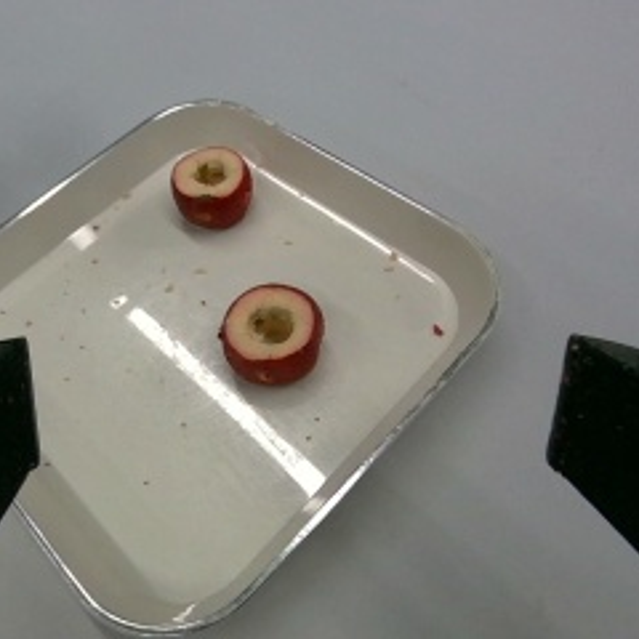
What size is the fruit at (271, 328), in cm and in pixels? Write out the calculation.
Actual size ≈ 2.9 cm
Edge pixels: (260, 381), (282, 284)
Size in the image = √((282 - 260)² + (381 - 284)²) = 99 px
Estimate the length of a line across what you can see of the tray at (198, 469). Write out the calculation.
Actual size ≈ 15.0 cm
Edge pixels: (20, 509), (359, 170)
Size in the image = √((359 - 20)² + (509 - 170)²) = 479 px
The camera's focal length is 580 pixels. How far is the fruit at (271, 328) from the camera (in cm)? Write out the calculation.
Distance from the camera = focal length × actual size / size in the image = 580 × 2.9 / 99 = 17.0 cm
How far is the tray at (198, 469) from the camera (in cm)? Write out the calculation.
Distance from the camera = focal length × actual size / size in the image = 580 × 15.0 / 479 = 18.2 cm
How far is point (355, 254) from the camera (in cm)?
20.0
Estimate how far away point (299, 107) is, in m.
0.249
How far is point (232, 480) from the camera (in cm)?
16.4
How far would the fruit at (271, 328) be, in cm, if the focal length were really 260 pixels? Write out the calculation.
Distance from the camera = focal length × actual size / size in the image = 260 × 2.9 / 99 = 7.6 cm
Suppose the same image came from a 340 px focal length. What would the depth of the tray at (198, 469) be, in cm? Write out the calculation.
Distance from the camera = focal length × actual size / size in the image = 340 × 15.0 / 479 = 10.6 cm
